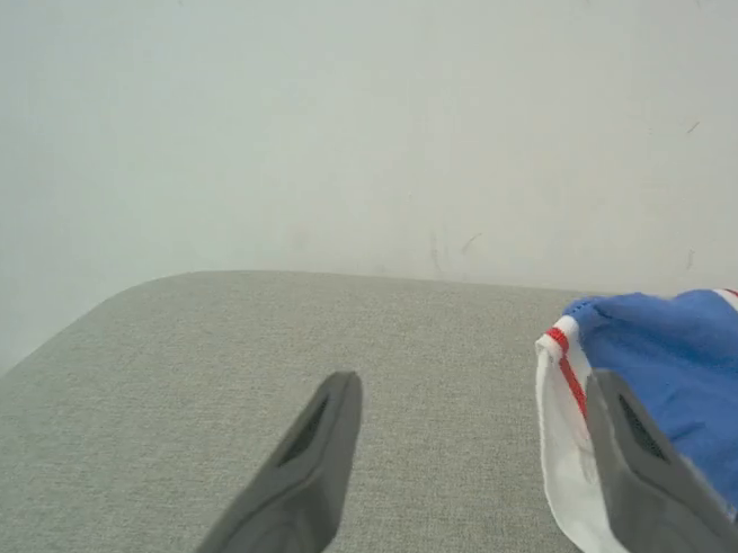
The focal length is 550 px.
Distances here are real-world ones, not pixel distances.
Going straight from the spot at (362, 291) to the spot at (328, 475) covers 0.379 m.
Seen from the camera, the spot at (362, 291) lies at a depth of 0.461 m.
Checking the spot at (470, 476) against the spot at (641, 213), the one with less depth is the spot at (470, 476).
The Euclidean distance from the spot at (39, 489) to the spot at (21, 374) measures 0.142 m.
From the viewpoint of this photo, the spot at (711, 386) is 0.205 m away.
